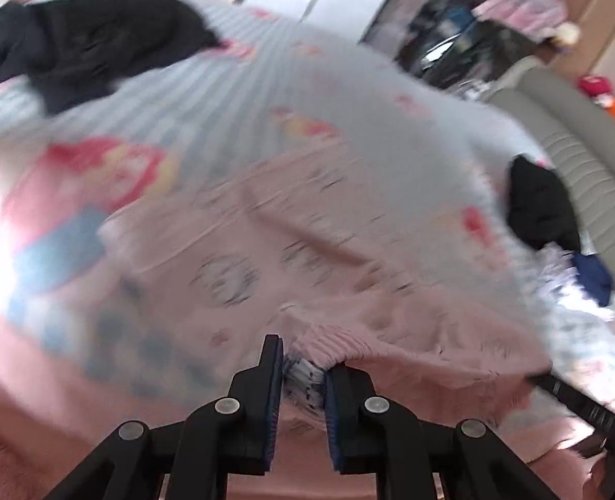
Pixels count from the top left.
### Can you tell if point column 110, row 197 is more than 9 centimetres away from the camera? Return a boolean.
true

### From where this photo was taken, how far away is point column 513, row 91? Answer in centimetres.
117.7 centimetres

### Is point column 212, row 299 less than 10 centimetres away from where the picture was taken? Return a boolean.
false

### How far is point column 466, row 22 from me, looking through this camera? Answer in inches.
60.9 inches

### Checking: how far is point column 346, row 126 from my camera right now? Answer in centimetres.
53.1 centimetres

